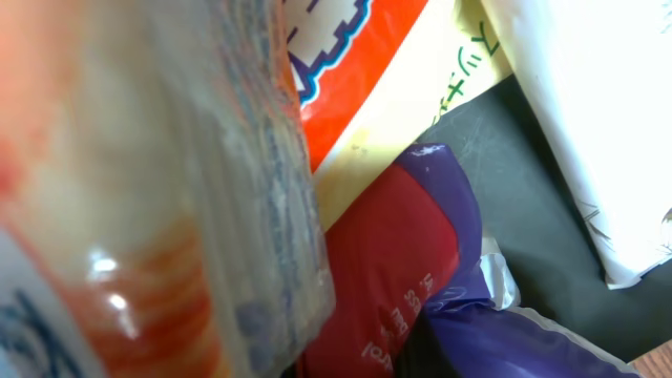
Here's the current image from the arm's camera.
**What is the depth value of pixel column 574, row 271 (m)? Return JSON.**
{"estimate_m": 0.119}

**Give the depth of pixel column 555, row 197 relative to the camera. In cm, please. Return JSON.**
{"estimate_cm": 10.9}

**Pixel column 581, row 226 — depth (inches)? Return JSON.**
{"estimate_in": 4.4}

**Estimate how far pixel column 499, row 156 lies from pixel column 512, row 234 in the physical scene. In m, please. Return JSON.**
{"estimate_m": 0.028}

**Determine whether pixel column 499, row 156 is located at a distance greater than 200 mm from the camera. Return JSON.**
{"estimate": false}

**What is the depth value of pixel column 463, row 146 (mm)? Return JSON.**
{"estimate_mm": 102}

